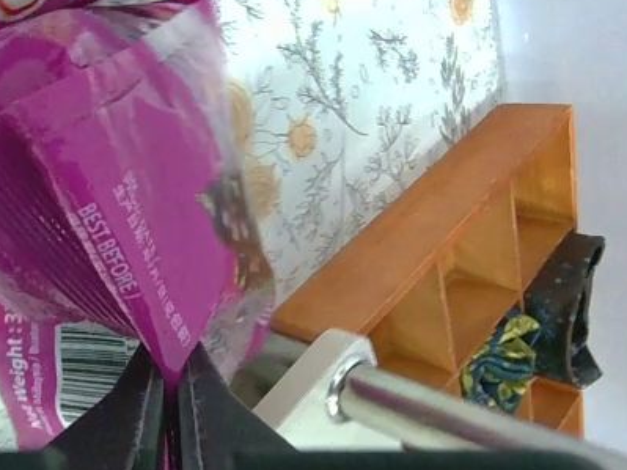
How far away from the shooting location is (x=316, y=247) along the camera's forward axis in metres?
0.368

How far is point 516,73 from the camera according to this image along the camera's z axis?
0.506 m

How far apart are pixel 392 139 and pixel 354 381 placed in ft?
0.552

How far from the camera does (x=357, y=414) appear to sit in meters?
0.284

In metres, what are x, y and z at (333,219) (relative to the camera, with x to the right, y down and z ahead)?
(0.009, -0.008, 0.375)

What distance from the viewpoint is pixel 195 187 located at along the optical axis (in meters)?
0.133

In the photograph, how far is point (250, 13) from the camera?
302 millimetres

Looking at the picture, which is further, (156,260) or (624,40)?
(624,40)

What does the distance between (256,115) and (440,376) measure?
0.632 feet

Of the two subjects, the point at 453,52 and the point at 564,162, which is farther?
the point at 564,162

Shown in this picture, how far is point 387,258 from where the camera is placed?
369 millimetres

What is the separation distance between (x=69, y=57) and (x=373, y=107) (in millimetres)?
284

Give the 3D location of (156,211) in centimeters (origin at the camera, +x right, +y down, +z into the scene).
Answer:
(-2.9, -0.4, 12.1)

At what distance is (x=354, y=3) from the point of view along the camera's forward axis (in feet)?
1.176

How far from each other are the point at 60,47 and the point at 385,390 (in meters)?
0.204

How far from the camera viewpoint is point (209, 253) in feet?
0.439

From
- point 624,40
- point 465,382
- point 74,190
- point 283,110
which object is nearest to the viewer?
point 74,190

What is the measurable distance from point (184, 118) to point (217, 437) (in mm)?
71

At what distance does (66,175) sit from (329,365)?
195 millimetres

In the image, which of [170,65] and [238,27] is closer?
[170,65]

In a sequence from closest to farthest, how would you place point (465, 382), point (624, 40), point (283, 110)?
point (283, 110) < point (465, 382) < point (624, 40)

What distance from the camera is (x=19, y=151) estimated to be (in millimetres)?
101

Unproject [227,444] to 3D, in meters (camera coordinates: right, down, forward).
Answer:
(-0.011, 0.026, 0.084)
